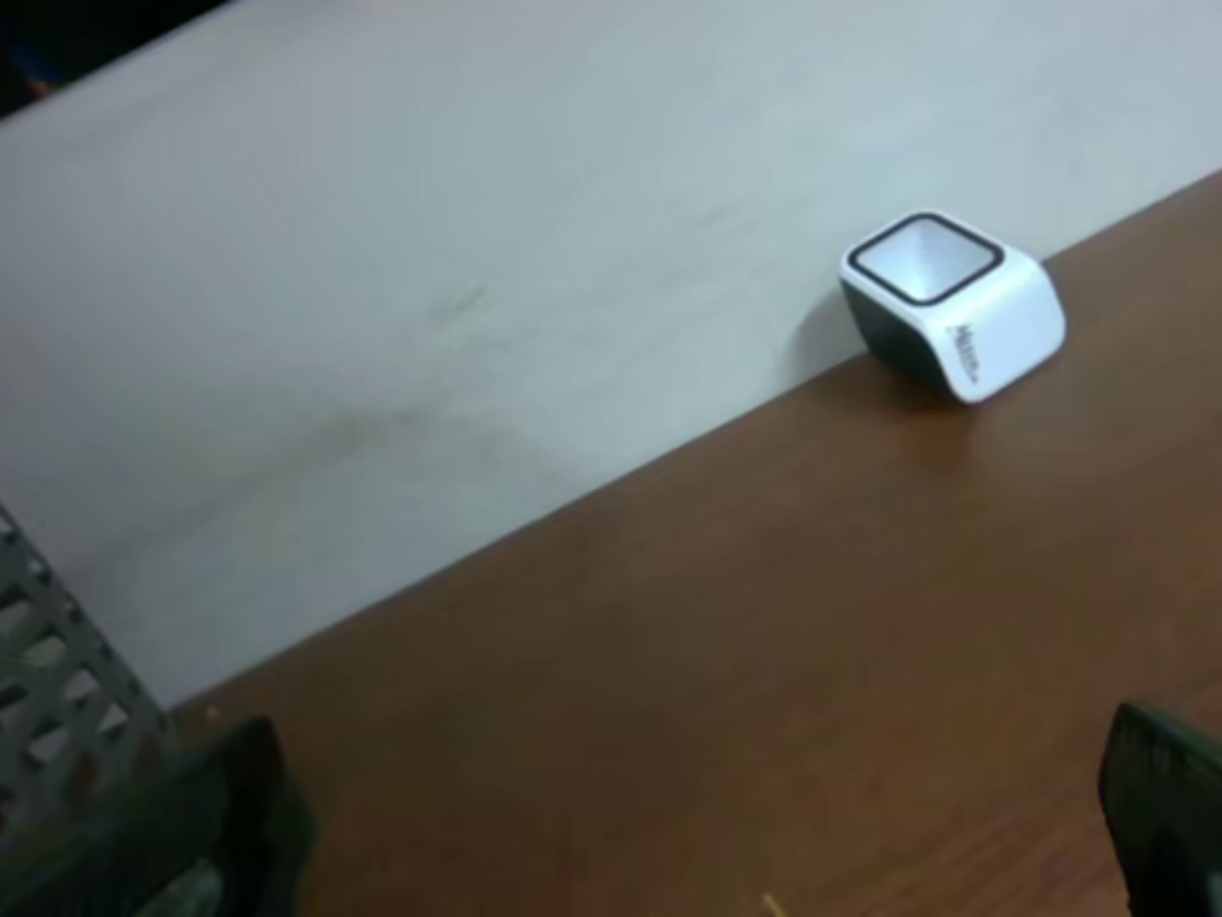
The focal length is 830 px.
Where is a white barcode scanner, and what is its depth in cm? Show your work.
Location: (948, 294)
Opposite edges: (848, 255), (1051, 356)
Size in pixels = sqrt((1051 - 848)^2 + (356 - 255)^2) = 227 px
Real size: about 14.8 cm
Distance from the camera = focal length * real size / size in pixels = 830 * 14.8 / 227 = 54.1 cm
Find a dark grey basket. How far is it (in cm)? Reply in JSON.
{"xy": [26, 724], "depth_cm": 32.6}
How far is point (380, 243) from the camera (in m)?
0.552
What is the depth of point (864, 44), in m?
0.557
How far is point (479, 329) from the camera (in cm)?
58.8
